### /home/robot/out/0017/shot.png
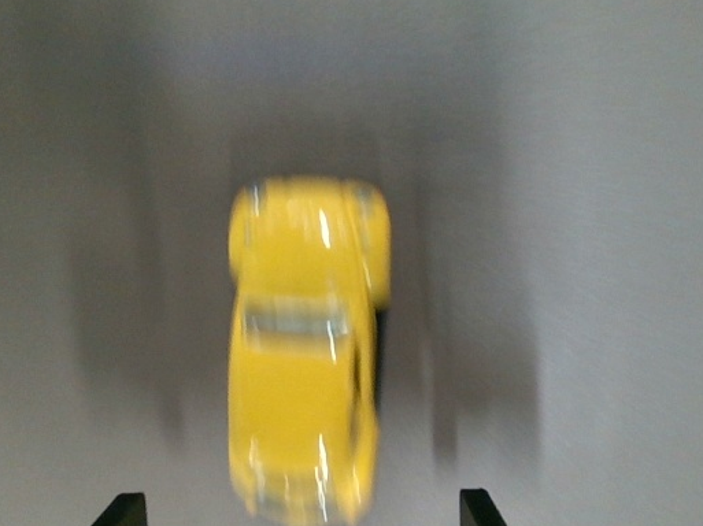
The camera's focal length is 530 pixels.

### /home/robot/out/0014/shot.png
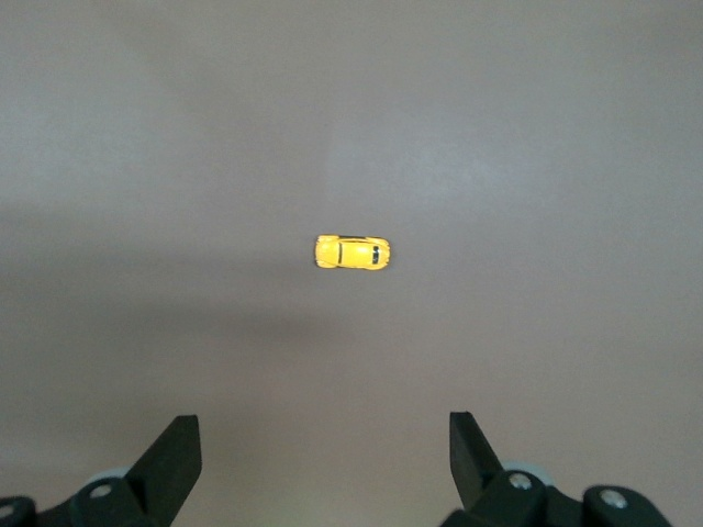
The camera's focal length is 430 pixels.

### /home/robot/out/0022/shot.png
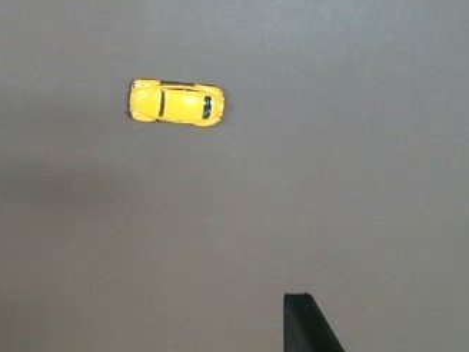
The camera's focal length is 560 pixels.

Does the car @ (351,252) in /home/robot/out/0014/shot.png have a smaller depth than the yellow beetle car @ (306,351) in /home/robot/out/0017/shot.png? No
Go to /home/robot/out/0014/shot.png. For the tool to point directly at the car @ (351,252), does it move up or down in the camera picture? Up
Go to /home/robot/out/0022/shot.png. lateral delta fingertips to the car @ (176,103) Right 3.4 centimeters
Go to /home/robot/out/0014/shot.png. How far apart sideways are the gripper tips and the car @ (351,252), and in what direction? Right 1.2 centimeters
